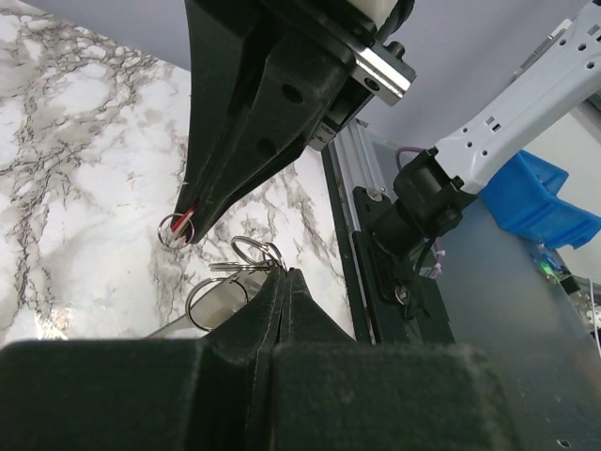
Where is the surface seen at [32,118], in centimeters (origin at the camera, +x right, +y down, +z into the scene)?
(-27.3, -11.2, 36.7)

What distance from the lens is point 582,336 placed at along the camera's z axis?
650mm

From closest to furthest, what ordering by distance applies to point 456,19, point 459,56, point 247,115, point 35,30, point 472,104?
point 247,115
point 35,30
point 456,19
point 459,56
point 472,104

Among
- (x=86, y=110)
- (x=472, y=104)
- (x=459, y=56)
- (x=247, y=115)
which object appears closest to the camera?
(x=247, y=115)

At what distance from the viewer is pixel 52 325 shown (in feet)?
0.878

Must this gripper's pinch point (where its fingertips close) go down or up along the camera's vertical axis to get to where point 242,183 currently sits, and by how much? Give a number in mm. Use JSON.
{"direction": "up", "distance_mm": 39}

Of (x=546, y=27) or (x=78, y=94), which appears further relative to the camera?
(x=546, y=27)

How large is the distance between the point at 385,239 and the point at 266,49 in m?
0.403

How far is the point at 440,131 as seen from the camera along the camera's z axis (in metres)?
0.758

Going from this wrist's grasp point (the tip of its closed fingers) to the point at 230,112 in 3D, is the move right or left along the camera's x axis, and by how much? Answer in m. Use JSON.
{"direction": "left", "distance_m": 0.021}

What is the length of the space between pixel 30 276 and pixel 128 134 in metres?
0.199

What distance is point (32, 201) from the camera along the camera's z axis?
0.316 meters

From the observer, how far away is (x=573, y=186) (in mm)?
1115

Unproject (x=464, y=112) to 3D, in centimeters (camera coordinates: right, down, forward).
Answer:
(32.0, -23.3, 72.5)

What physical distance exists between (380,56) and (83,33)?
53.4 centimetres

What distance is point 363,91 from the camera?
153mm

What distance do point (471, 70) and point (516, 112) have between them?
0.356 meters

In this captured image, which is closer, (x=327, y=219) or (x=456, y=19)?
(x=327, y=219)

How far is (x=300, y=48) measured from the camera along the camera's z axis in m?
0.105

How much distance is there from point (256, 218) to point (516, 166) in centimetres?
56.7

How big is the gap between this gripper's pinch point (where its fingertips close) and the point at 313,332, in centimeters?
6.7

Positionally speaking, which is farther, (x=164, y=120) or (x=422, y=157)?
(x=164, y=120)

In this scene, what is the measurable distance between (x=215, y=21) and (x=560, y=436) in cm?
59.5

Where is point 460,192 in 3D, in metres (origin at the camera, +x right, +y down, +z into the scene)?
(0.172, -0.041, 0.401)

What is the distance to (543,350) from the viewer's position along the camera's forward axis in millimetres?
561

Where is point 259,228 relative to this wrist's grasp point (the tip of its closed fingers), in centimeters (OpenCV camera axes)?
(-4.4, -2.0, 28.1)

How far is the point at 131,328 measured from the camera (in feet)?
0.964
